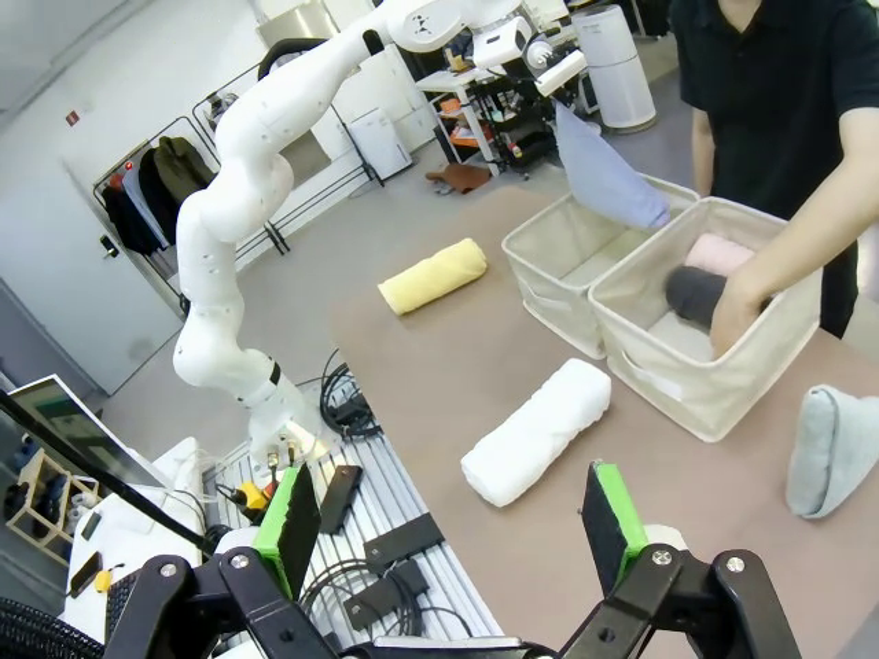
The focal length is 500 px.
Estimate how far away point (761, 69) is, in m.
0.509
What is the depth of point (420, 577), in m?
0.754
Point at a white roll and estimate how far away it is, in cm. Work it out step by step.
Position in the image: (511, 459)
Edges: (478, 491), (598, 370)
Span in pixels = √((598 - 478)² + (491 - 370)²) = 170 px
Physical span ≈ 21.7 cm
Depth = focal length · physical span / span in pixels = 500 · 21.7 / 170 = 63.8 cm
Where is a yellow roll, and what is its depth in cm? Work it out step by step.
Position in the image: (456, 267)
Edges: (386, 301), (482, 253)
Span in pixels = √((482 - 386)² + (301 - 253)²) = 107 px
Physical span ≈ 21.1 cm
Depth = focal length · physical span / span in pixels = 500 · 21.1 / 107 = 98.6 cm
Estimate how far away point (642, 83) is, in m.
2.827
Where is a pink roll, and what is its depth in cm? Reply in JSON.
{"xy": [716, 254], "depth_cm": 66.2}
